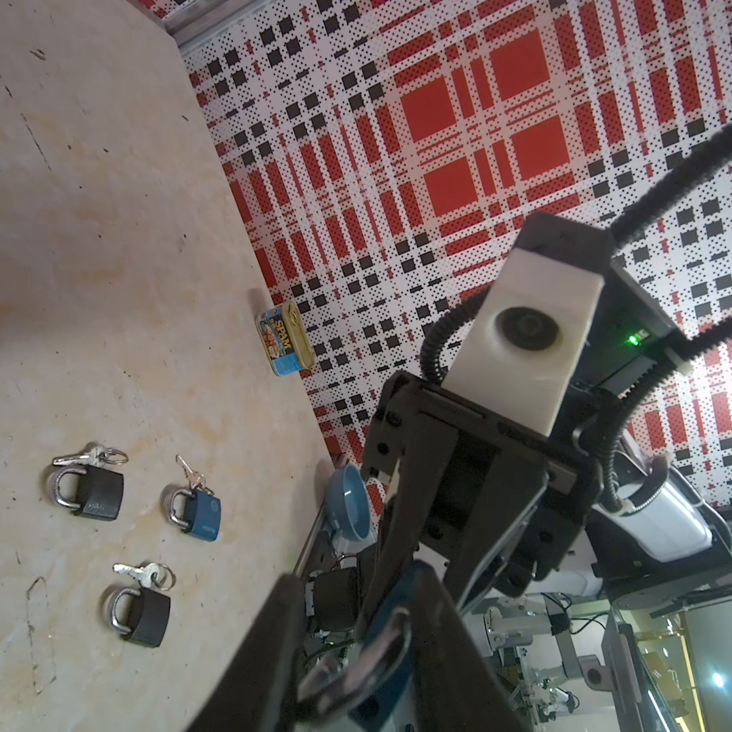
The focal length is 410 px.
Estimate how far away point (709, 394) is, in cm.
68.2
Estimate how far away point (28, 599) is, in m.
0.242
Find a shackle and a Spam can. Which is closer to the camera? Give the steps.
Shackle: at (382, 659), depth ≈ 7.5 cm
Spam can: at (286, 339), depth ≈ 61.2 cm
Depths: 7.5 < 61.2
Answer: shackle
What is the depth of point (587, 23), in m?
0.586
